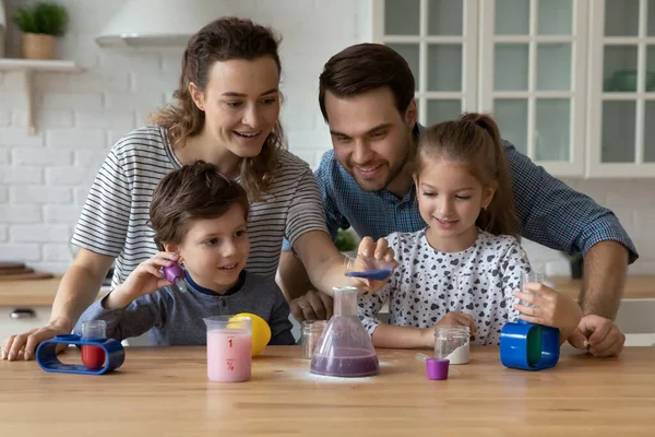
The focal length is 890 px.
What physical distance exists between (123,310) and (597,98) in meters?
2.43

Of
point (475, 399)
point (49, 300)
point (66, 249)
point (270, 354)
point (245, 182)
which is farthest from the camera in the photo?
point (66, 249)

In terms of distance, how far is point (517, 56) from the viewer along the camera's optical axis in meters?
3.68

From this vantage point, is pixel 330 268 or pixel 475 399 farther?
pixel 330 268

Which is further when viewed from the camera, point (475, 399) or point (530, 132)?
point (530, 132)

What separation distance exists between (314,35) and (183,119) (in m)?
1.83

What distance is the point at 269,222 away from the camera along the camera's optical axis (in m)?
2.29

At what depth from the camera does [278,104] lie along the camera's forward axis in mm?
2227

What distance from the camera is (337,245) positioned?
3.72 m

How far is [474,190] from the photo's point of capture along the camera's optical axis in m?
2.07

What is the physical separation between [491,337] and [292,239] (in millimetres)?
550

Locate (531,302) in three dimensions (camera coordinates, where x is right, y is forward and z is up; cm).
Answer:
(39, 170, -16)

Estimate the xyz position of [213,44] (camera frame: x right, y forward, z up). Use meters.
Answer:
(-0.28, 2.17, 0.43)

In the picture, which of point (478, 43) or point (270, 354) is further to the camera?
point (478, 43)

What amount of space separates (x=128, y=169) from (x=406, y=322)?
78 cm

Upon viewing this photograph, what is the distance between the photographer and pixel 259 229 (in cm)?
229

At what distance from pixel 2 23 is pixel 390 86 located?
206 cm

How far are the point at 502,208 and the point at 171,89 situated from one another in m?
2.14

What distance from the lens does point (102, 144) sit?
397cm

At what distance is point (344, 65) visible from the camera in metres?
2.32

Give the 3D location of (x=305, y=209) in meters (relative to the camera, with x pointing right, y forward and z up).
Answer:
(-0.06, 2.25, 0.02)

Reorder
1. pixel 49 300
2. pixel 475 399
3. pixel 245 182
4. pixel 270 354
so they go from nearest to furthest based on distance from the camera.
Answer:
pixel 475 399 → pixel 270 354 → pixel 245 182 → pixel 49 300

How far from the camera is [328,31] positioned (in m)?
4.02
